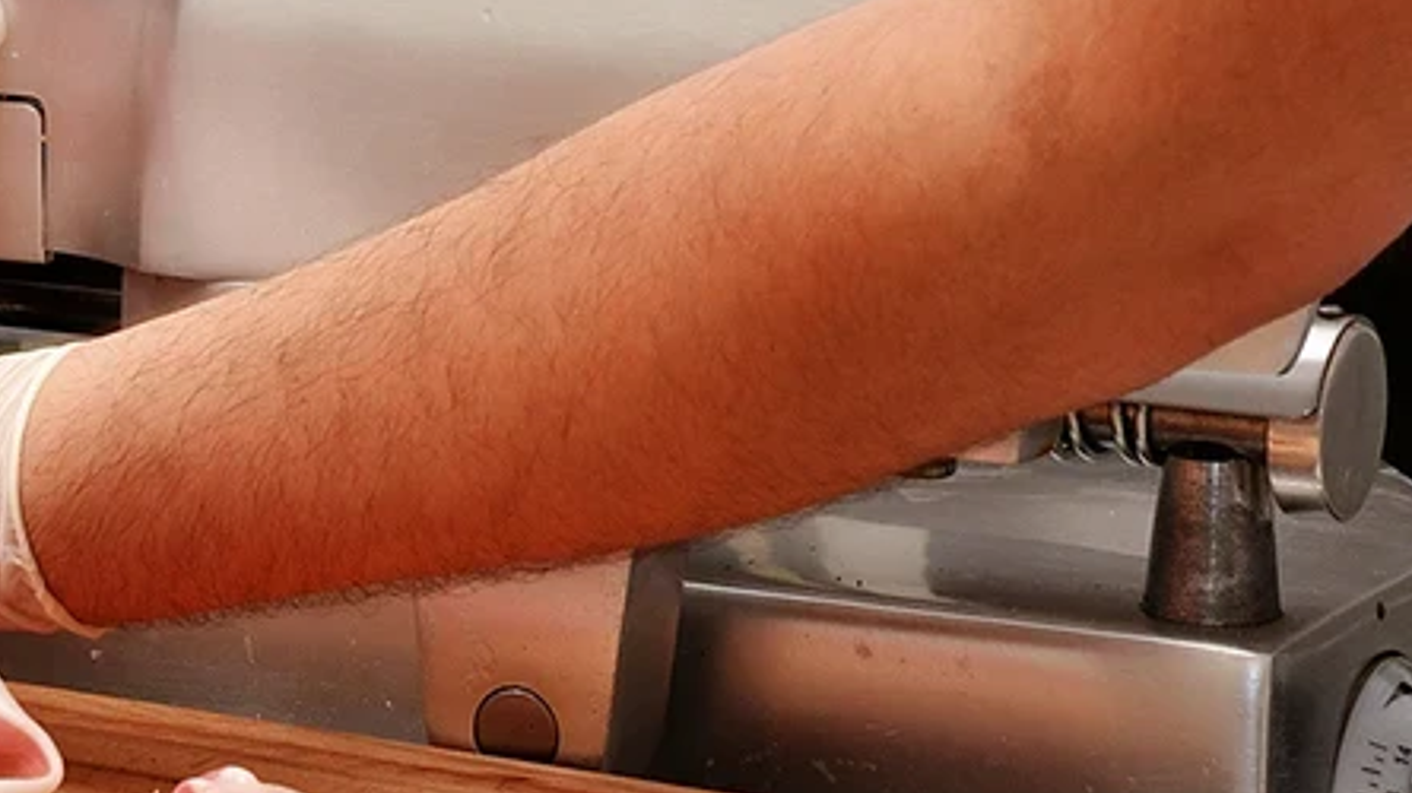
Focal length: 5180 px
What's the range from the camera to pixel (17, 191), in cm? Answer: 120.5cm, roughly.
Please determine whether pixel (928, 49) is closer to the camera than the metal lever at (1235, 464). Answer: Yes
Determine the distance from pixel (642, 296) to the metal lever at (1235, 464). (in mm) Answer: It comes to 168mm.
